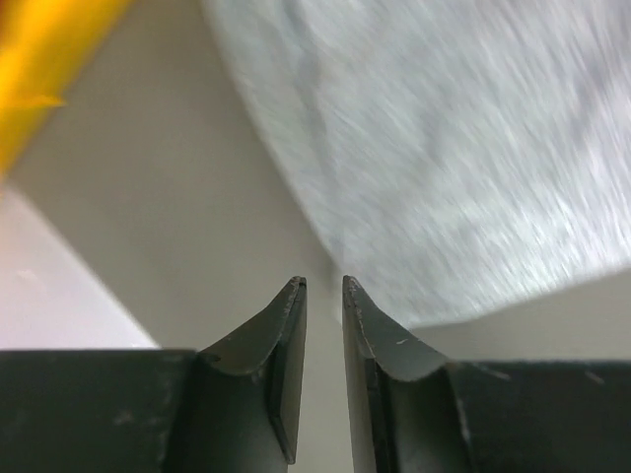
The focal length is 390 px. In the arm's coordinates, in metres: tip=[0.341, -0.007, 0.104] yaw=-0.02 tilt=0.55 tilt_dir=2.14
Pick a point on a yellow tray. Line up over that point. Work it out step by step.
Yellow tray: at (49, 36)
Spot straight below the gripper: (372, 211)
Error right in the picture ≈ -0.154 m
Error up in the picture ≈ 0.093 m
Picture right, in the arm's axes = (cos(yaw), sin(yaw)) = (cos(-0.02), sin(-0.02)) = (1.000, -0.020)
Picture up, in the arm's axes = (-sin(yaw), cos(yaw)) = (0.020, 1.000)
Move = error right × picture right + error up × picture up = -0.154 × (1.000, -0.020) + 0.093 × (0.020, 1.000) = (-0.152, 0.096) m
Goal = tip + move = (0.341, -0.007) + (-0.152, 0.096) = (0.189, 0.089) m
Length of the move = √((-0.152)² + 0.096²) = 0.180 m
Lined up before the move (within 0.02 m)? 0.180 ≥ 0.02, so no
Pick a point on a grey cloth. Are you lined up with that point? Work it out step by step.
Grey cloth: at (448, 137)
Spot straight below the gripper: (372, 211)
Error right in the picture ≈ 0.037 m
Error up in the picture ≈ 0.045 m
Picture right, in the arm's axes = (cos(yaw), sin(yaw)) = (cos(-0.02), sin(-0.02)) = (1.000, -0.020)
Picture up, in the arm's axes = (-sin(yaw), cos(yaw)) = (0.020, 1.000)
Move = error right × picture right + error up × picture up = 0.037 × (1.000, -0.020) + 0.045 × (0.020, 1.000) = (0.038, 0.044) m
Goal = tip + move = (0.341, -0.007) + (0.038, 0.044) = (0.379, 0.037) m
Length of the move = √(0.038² + 0.044²) = 0.058 m
Lined up (within 0.02 m)? 0.058 ≥ 0.02, so no
